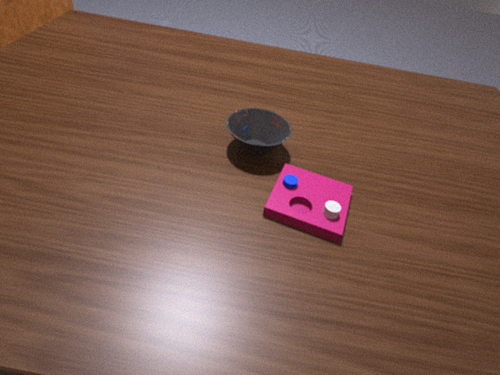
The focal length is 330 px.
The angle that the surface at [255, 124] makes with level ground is 56 degrees.
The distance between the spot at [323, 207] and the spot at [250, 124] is 20.1 centimetres.
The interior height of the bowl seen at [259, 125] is 4.3 centimetres.
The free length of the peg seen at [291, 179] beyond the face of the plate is 0.9 centimetres.
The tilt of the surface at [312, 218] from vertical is 90 degrees.
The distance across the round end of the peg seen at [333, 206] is 2.1 centimetres.
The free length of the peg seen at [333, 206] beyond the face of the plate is 1.4 centimetres.
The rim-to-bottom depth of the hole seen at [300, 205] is 1.1 centimetres.
